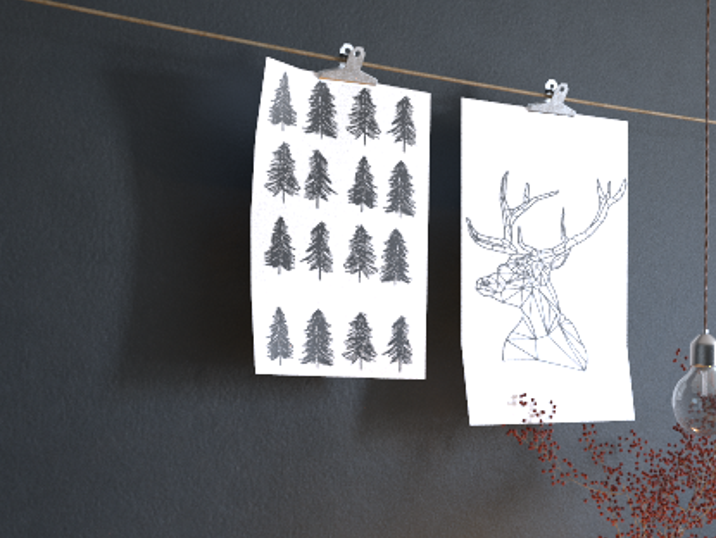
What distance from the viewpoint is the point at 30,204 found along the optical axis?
8.68ft

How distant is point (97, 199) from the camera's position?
271cm

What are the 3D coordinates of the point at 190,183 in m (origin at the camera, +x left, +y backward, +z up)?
(0.30, -2.81, 0.15)

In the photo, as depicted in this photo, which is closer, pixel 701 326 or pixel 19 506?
pixel 19 506

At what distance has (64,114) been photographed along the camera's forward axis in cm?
269

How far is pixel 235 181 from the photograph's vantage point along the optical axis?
2.87 metres

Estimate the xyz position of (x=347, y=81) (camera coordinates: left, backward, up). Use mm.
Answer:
(16, -2894, 344)

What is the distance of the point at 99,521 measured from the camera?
2688mm

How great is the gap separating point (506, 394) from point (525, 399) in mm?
49

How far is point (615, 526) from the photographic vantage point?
338 centimetres

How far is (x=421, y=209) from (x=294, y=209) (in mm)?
287

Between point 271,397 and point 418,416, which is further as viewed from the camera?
point 418,416

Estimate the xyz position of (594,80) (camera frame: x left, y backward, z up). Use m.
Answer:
(-0.52, -3.38, 0.41)

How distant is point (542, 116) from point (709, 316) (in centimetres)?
74

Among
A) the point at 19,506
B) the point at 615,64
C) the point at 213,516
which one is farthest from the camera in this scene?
the point at 615,64

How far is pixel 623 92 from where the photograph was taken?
3.43m

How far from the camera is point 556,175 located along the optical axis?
3.18 m

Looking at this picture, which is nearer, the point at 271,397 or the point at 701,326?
the point at 271,397

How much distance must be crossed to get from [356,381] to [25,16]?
0.90 metres

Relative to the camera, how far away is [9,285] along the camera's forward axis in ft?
8.60

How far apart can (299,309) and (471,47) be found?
2.39ft

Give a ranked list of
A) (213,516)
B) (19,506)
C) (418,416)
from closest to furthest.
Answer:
(19,506) → (213,516) → (418,416)

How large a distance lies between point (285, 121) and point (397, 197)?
0.28 metres
